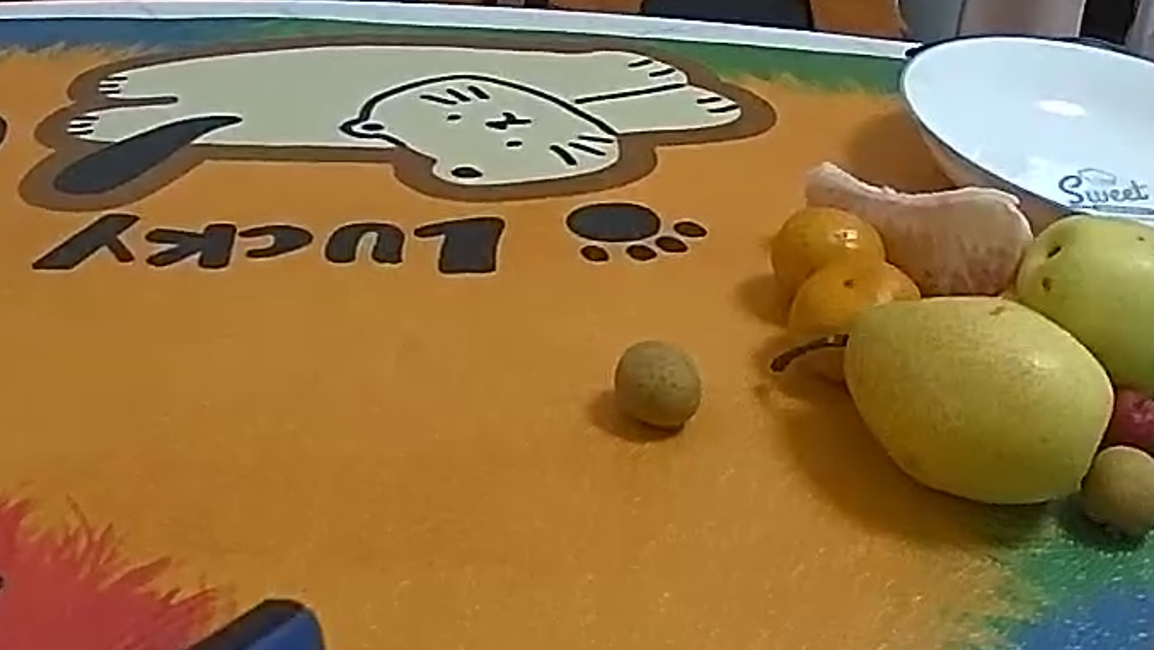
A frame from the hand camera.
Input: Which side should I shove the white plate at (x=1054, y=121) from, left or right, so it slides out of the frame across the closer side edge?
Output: left
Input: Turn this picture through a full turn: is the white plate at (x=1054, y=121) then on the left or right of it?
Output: right
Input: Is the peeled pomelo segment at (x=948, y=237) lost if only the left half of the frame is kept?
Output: yes
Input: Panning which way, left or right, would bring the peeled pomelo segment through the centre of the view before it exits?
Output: right
